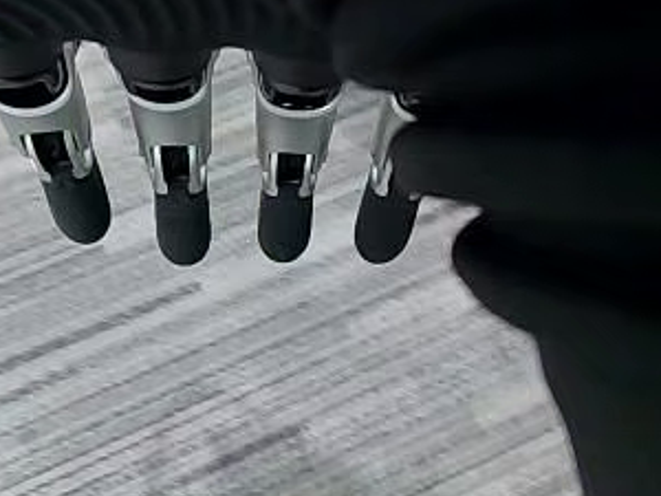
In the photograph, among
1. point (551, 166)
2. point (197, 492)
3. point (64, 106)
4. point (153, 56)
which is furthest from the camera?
point (197, 492)

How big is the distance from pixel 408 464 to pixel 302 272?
0.619 ft

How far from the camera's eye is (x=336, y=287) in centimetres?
61.3

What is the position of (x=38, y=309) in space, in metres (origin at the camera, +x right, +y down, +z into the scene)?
(-0.250, 0.050, 0.567)

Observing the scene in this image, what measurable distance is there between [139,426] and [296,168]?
0.436m

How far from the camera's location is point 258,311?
0.594m

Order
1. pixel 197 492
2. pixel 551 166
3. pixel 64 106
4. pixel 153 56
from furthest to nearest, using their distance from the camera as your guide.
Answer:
1. pixel 197 492
2. pixel 64 106
3. pixel 153 56
4. pixel 551 166

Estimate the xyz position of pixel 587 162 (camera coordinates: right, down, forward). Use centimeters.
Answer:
(1.8, -0.6, 5.4)

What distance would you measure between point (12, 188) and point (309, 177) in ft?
1.738

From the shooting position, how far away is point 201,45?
84 millimetres

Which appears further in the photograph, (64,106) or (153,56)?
(64,106)

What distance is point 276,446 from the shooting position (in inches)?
21.47

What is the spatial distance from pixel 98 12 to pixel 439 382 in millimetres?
540

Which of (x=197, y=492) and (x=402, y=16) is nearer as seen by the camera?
(x=402, y=16)

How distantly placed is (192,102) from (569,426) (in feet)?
0.334

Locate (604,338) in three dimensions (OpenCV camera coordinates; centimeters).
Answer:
(2.3, 0.8, 6.1)

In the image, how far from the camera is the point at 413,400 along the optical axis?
1.898 ft

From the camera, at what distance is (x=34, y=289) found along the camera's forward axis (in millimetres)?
574

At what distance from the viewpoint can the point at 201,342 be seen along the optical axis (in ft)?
1.885

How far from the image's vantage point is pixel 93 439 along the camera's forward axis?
1.724ft

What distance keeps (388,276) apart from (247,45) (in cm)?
54.7

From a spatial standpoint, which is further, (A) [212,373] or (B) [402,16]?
(A) [212,373]

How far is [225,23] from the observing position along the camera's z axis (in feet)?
0.258
